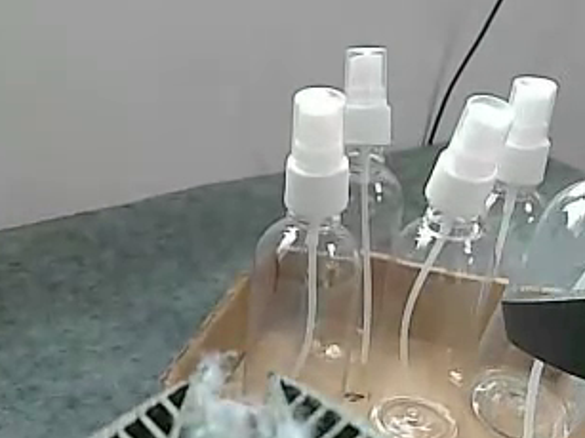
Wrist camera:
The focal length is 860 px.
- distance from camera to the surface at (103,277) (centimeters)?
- 52.6 cm from the camera.
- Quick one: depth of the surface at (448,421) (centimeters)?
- Roughly 40.4 cm from the viewpoint.
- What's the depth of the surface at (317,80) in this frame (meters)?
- It's 0.673 m away.
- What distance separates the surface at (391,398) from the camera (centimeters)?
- About 41.5 cm.
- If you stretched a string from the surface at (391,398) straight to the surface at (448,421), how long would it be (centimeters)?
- Roughly 2.9 cm.
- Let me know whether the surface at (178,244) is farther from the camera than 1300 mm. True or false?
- false
